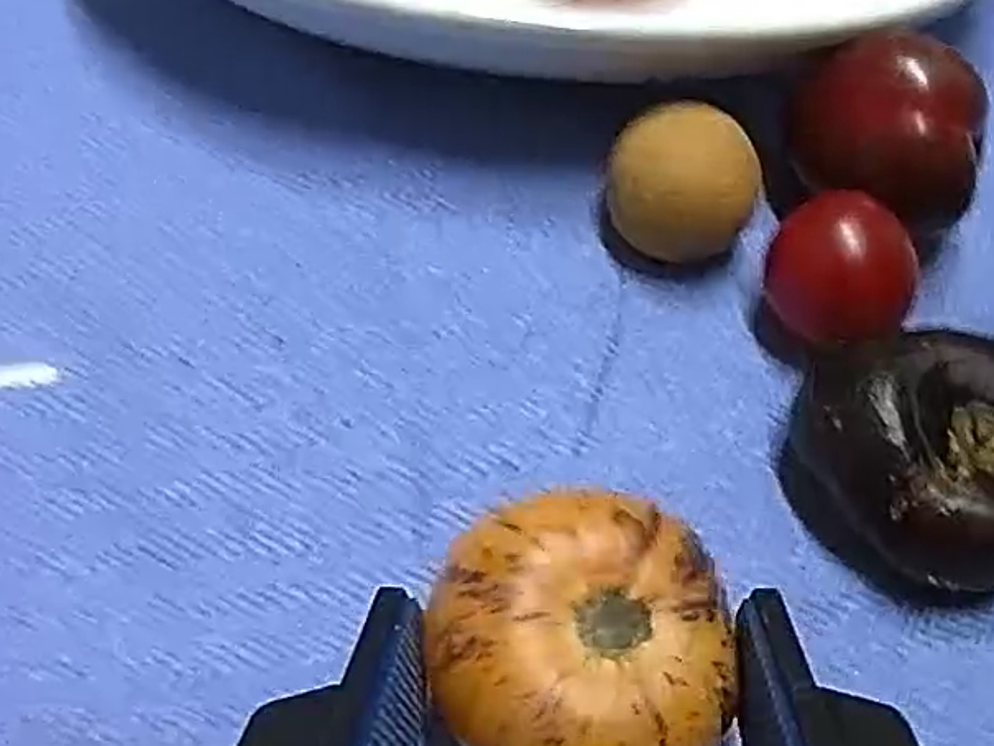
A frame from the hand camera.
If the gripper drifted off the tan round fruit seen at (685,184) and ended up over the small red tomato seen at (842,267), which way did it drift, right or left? Right
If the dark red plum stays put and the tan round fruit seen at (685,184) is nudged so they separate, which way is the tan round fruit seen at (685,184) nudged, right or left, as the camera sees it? Left
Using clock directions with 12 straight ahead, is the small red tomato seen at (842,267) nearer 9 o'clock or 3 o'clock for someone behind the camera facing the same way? 3 o'clock
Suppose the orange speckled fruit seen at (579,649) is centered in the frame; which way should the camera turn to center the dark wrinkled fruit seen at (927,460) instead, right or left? Right
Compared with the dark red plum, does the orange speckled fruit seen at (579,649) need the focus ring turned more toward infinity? No
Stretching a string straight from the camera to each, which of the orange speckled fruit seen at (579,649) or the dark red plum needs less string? The orange speckled fruit
